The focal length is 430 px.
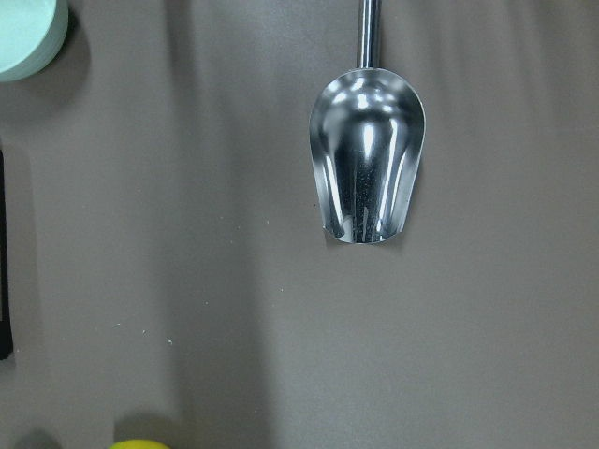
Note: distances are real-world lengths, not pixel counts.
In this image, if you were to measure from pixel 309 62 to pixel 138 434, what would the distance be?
0.379 m

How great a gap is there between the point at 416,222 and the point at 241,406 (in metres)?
0.231

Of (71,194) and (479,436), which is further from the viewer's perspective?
(71,194)

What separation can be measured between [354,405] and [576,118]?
32.6 cm

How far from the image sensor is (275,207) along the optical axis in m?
0.400

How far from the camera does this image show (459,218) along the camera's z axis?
39.0cm

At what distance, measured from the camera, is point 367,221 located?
375 millimetres

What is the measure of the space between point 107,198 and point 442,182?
0.312 metres

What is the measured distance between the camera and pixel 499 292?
1.263 ft

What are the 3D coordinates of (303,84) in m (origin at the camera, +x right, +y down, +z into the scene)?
(0.003, -0.130, 0.405)

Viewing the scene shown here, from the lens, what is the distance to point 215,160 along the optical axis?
405 millimetres

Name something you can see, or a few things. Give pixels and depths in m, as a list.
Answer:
- metal scoop (367, 159): 0.367 m

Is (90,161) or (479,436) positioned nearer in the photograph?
(479,436)

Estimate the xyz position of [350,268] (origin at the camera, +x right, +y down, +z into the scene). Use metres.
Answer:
(0.045, 0.042, 0.394)

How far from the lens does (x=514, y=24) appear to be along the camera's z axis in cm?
39.5

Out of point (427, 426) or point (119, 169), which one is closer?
point (427, 426)

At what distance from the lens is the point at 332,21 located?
1.330 feet

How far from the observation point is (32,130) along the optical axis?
16.44 inches
